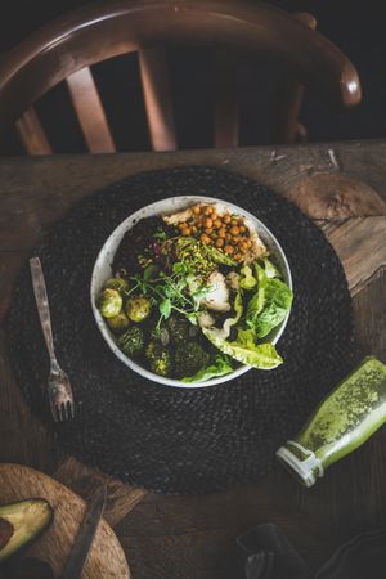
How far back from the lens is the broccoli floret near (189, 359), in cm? 96.4 centimeters
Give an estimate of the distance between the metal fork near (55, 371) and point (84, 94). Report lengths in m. 0.348 meters
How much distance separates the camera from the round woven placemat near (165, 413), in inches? 38.5 inches
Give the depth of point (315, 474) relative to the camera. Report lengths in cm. 95.2 centimeters
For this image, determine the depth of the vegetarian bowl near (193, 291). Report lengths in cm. 97.4 centimeters
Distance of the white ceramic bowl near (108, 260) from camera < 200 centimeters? yes
